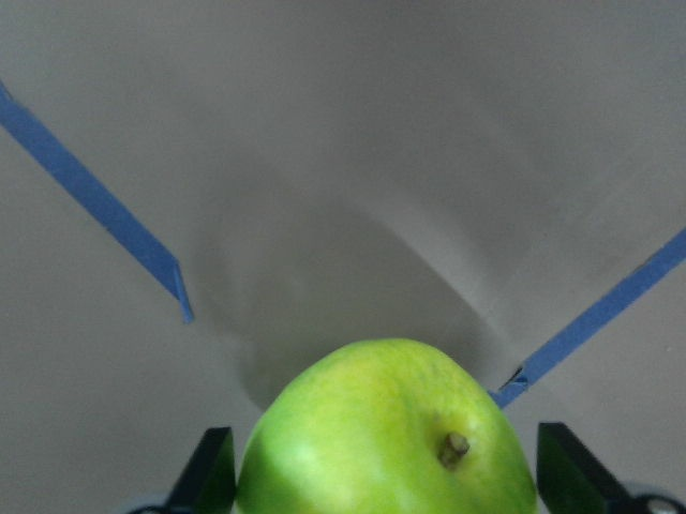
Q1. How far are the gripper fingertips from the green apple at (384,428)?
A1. 29 mm

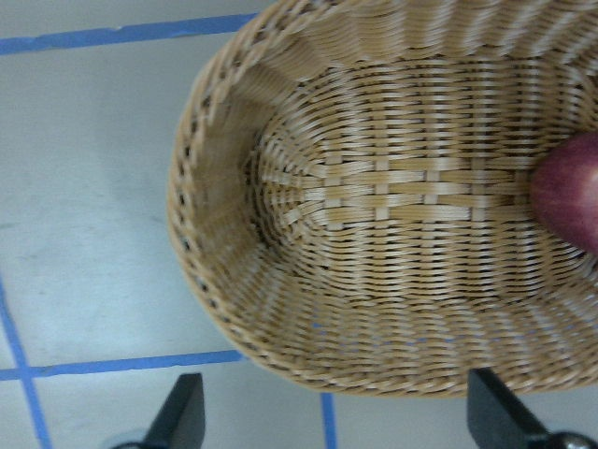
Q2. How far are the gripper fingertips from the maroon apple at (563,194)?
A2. 202 mm

